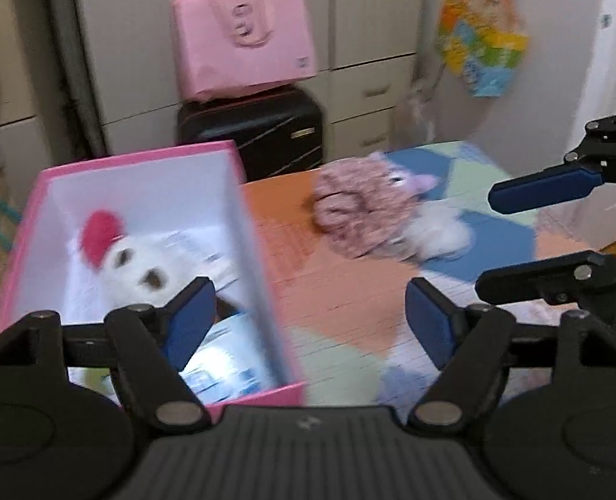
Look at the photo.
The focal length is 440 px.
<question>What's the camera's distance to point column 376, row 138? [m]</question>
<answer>1.509 m.</answer>
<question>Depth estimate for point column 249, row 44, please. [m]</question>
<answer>0.942 m.</answer>
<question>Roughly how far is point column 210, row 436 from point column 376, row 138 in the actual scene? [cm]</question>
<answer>153.2 cm.</answer>
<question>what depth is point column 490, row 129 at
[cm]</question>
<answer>118.2 cm.</answer>
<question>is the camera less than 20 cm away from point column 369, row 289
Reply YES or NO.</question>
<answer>NO.</answer>
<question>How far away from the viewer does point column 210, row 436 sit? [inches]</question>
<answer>2.3 in.</answer>
